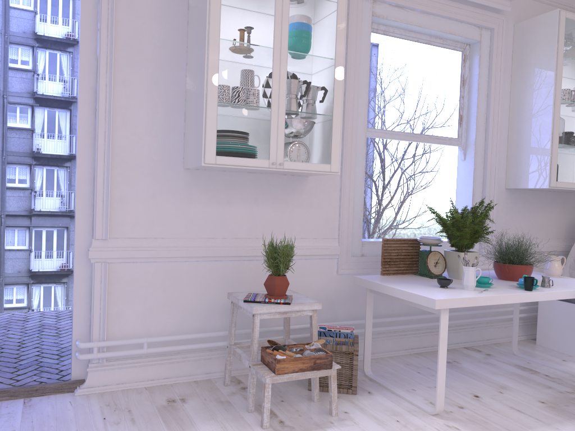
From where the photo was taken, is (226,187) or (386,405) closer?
(386,405)

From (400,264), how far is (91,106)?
6.81 feet

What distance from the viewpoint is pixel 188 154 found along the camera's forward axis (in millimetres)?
2785

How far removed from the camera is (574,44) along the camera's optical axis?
371 centimetres

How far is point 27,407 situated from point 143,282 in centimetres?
82

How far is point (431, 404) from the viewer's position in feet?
8.85

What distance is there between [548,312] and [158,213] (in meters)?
3.05

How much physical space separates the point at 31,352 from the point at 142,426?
143cm

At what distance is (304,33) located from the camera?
275 cm

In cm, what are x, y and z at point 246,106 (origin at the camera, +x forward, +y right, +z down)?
(262, -22, -57)

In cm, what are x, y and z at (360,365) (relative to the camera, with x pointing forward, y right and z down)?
(329, 48, 99)

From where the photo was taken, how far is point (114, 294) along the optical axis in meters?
2.76

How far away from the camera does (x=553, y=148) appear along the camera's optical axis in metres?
3.66

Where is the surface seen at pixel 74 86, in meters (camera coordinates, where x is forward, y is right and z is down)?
(5.67, -2.42, -1.47)

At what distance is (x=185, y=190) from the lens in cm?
290

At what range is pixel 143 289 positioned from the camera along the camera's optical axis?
2.83m

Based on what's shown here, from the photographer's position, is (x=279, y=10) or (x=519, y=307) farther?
(x=519, y=307)

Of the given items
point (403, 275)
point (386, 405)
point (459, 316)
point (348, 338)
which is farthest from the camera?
point (459, 316)

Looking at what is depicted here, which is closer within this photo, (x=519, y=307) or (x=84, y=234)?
(x=84, y=234)

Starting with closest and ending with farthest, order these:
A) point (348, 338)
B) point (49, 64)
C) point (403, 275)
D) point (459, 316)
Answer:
point (348, 338)
point (403, 275)
point (459, 316)
point (49, 64)

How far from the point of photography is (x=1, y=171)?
17.7 ft

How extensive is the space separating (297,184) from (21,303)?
3994 mm

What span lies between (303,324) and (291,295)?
62 cm
